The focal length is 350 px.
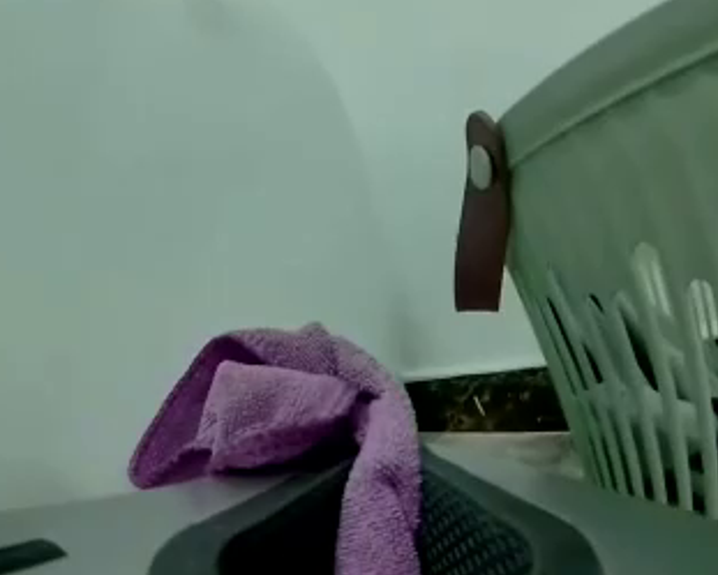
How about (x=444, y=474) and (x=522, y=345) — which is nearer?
(x=444, y=474)

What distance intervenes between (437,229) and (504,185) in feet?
1.189

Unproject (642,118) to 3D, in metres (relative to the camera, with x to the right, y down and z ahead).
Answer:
(0.081, -0.048, 0.076)

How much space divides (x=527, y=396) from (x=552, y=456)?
8.7 centimetres

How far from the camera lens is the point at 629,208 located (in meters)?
0.094

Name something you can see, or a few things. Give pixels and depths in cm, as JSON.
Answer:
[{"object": "cloth", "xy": [294, 405], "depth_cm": 10.9}]

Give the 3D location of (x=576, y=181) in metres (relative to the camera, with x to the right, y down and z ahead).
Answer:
(0.075, -0.037, 0.105)

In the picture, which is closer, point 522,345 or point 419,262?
point 522,345

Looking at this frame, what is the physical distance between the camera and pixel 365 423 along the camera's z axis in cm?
10.7

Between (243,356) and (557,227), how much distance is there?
0.416 ft

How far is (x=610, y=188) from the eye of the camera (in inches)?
3.78

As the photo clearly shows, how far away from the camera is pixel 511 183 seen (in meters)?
0.132

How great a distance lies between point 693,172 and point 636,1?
403 mm

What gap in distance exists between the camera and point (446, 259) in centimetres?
48.7

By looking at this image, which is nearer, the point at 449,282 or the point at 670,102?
the point at 670,102

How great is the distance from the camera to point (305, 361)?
0.121m

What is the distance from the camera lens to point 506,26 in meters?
0.360

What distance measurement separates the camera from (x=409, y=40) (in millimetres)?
451
